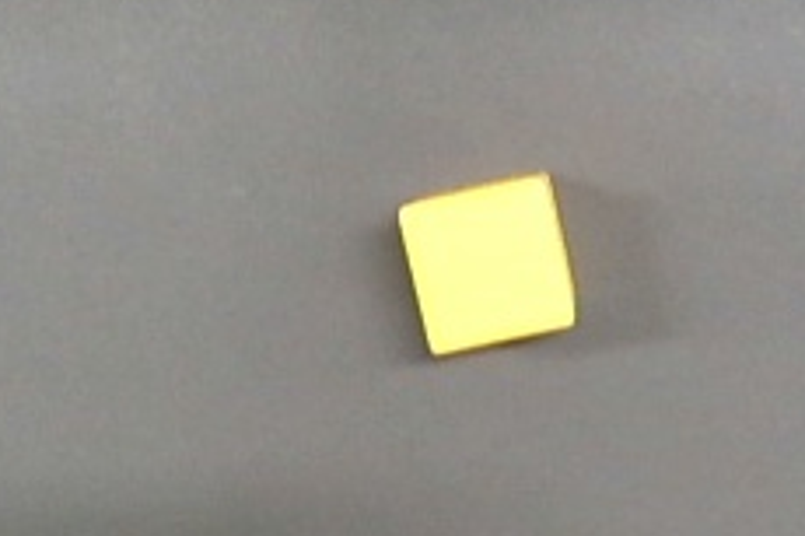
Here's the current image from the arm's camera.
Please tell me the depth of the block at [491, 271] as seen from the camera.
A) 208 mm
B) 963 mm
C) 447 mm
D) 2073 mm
C) 447 mm
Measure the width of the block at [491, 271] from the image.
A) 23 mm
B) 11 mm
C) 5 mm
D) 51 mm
D) 51 mm
